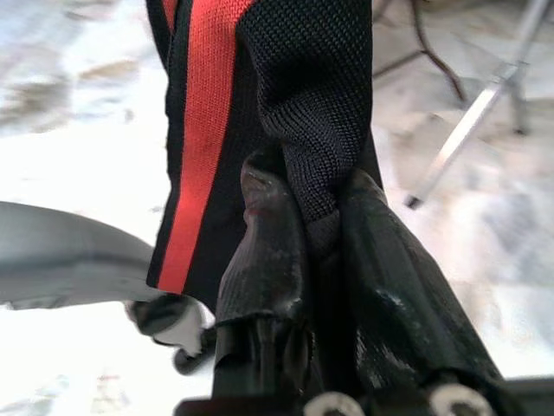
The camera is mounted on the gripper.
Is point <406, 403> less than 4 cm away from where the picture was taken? No
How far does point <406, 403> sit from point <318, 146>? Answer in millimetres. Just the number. 50
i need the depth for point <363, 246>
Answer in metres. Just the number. 0.061
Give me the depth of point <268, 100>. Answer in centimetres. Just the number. 7.3
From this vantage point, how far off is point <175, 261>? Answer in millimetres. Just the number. 146
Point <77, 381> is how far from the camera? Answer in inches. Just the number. 30.8
